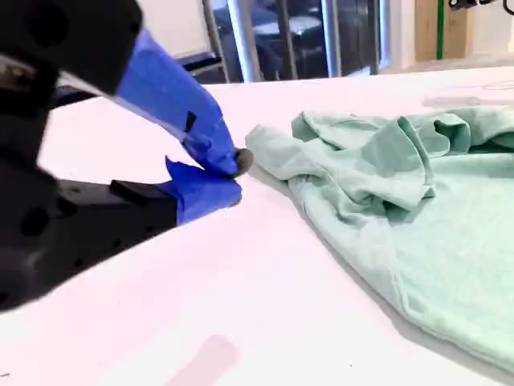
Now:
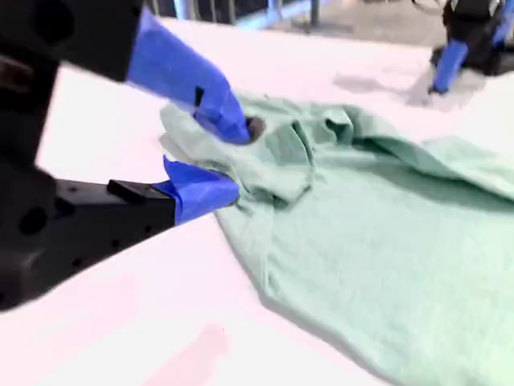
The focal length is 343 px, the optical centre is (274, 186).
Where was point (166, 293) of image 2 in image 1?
[263, 359]
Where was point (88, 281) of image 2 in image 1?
[173, 336]
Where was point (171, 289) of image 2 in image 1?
[269, 354]
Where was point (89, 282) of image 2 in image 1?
[174, 338]
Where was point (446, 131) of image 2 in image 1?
out of view
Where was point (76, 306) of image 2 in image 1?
[157, 366]
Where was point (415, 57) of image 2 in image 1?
out of view
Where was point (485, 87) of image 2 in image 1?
out of view
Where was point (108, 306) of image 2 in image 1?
[193, 369]
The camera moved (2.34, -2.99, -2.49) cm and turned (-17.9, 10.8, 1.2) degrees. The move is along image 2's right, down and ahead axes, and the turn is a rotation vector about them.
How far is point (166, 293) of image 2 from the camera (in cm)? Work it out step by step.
In image 1: (263, 359)
Lens distortion: too large to triangulate
Depth ~ 17.4 cm
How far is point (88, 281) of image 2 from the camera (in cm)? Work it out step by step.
In image 1: (173, 336)
Lens distortion: too large to triangulate
Depth ~ 18.4 cm
